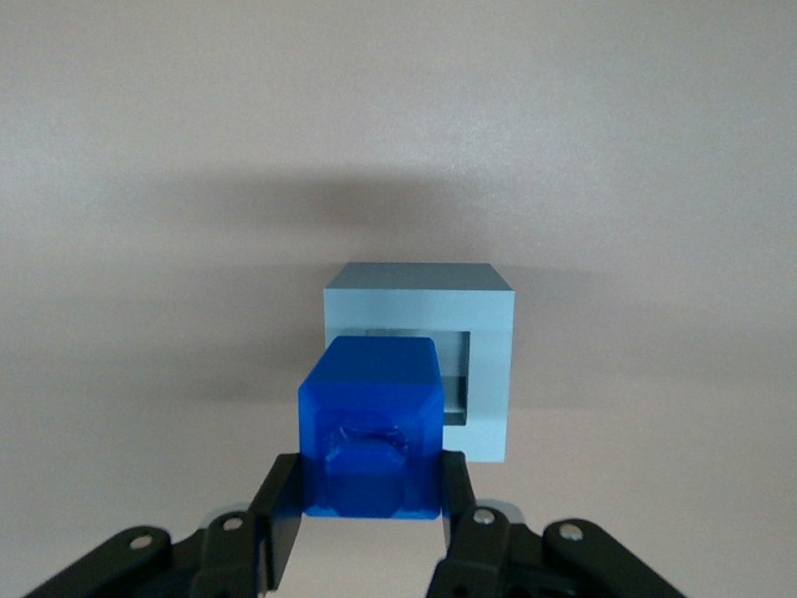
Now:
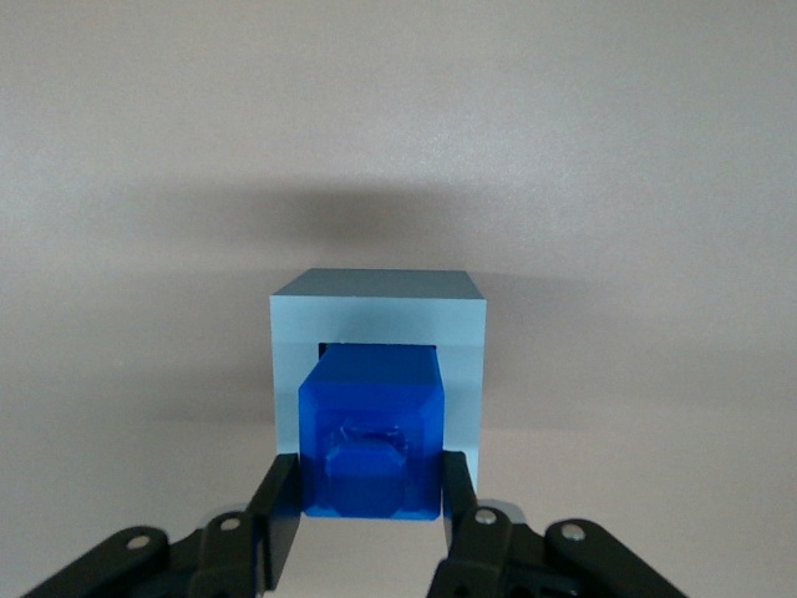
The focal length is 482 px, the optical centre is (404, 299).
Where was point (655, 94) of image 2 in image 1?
[680, 85]
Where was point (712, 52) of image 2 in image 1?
[735, 46]
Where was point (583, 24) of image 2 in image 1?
[614, 20]
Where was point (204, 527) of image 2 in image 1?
on the gripper
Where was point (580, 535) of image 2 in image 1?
on the gripper
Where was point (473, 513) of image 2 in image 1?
on the gripper
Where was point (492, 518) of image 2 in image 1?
on the gripper
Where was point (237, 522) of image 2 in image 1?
on the gripper
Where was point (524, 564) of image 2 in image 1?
on the gripper
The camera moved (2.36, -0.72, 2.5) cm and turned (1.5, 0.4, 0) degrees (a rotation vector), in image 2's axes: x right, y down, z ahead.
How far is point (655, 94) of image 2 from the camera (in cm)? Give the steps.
Match in image 1: (680, 85)
Lens distortion: small
Without the rotation = (680, 85) rotated by (-1.5, -0.4, 0) degrees = (673, 101)
Disparity in x = 673 − 655 = 18 px
Pixels from centre = 673 − 404 = 269 px
Depth = (focal length × move right − pixels from centre × move ahead) ÷ disparity = (482 × 2.36 − 269 × 2.5) ÷ 18 = (1137.52 − 672.5) ÷ 18 = 465.02 ÷ 18 = 25.8 cm
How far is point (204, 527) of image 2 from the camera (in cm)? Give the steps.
Match in image 1: it moves with the camera, so can't triangulate
Depth ≈ 10.6 cm
